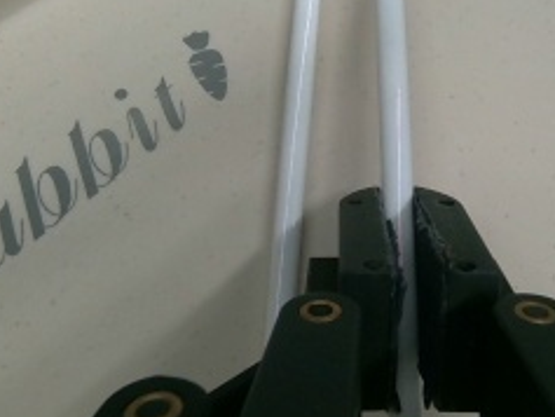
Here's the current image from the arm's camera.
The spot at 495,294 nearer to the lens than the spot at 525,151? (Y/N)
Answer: Y
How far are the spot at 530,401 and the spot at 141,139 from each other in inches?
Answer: About 4.0 inches
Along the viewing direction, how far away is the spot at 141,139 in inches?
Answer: About 5.0 inches
